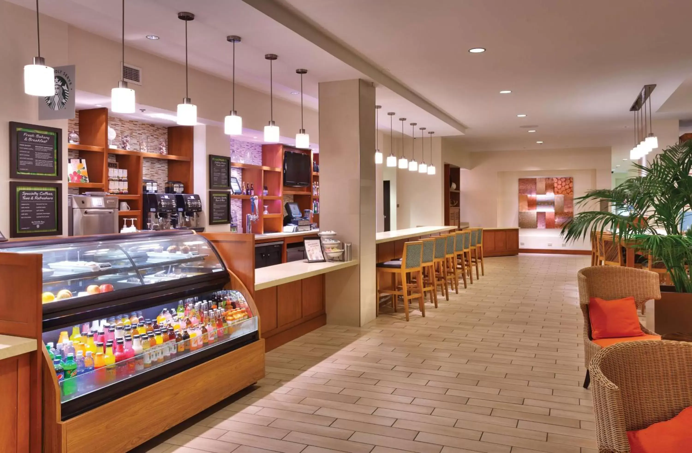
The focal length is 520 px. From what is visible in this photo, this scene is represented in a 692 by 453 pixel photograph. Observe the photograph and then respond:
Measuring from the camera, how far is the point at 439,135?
458 inches

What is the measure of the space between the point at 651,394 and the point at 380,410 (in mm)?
1879

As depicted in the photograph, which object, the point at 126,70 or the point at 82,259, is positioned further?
the point at 126,70

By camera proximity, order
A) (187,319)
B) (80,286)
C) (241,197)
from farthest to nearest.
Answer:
(241,197) → (187,319) → (80,286)

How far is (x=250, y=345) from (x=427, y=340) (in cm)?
223

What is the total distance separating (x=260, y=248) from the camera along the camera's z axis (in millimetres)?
7336

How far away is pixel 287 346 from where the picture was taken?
5.21 meters

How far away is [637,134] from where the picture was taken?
11516 millimetres

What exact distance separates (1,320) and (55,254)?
52cm

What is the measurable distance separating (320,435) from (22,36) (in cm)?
404

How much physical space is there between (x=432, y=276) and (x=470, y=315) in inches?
30.0

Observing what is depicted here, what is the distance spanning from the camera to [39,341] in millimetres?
2393

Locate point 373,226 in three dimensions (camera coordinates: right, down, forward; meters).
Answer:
(0.34, 0.00, 6.47)

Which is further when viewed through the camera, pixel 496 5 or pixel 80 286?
pixel 496 5

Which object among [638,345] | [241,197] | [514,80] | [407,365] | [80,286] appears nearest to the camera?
[638,345]

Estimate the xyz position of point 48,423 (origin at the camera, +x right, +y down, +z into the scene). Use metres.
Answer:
(-1.38, 0.92, 2.40)

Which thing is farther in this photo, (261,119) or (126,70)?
(261,119)

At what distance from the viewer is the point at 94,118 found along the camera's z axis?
568 cm

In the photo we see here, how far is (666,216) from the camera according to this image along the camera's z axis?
4.09 m

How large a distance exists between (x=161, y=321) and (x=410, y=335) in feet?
9.85

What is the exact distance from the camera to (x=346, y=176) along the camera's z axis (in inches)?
238

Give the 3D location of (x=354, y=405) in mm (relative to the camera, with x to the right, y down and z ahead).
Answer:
(61, 1260, 3645)

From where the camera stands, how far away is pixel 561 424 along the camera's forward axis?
130 inches
